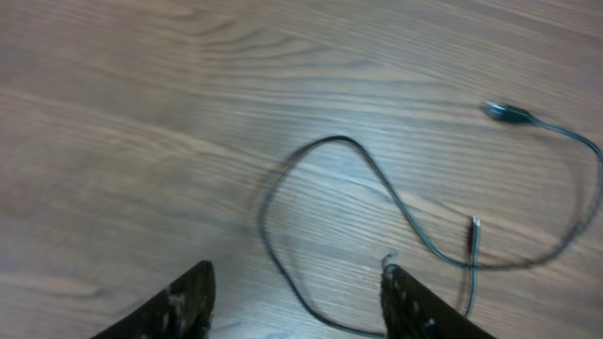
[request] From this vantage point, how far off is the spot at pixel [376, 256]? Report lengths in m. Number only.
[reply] 0.30
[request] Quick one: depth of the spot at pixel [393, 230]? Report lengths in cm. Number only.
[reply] 31
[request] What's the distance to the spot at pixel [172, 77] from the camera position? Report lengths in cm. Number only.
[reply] 30
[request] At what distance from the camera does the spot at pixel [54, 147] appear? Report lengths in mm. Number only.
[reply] 286
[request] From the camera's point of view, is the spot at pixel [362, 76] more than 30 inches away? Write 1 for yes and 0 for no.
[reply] 0
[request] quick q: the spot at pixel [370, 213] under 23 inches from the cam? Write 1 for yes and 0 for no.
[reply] 1
